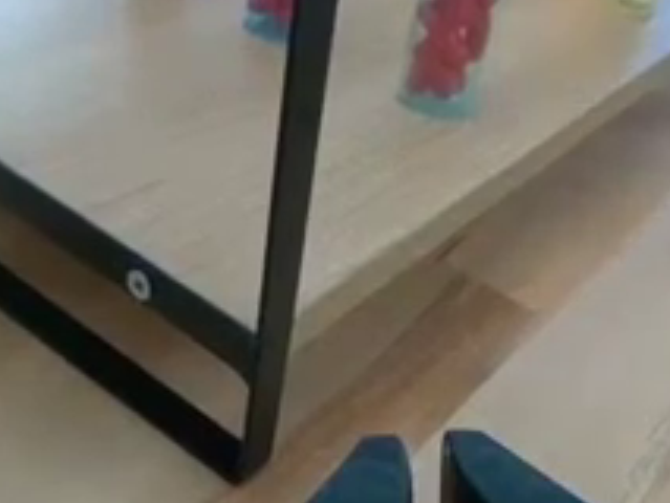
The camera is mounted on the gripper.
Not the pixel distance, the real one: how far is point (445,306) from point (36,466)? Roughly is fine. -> 13cm
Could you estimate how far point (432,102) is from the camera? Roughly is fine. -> 29cm
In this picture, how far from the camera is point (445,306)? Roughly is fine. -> 30cm
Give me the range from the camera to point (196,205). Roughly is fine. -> 24cm
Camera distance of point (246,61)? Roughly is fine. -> 30cm
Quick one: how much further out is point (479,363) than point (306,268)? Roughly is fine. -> 6cm
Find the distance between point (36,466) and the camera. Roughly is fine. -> 22cm
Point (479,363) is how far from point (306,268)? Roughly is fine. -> 8cm
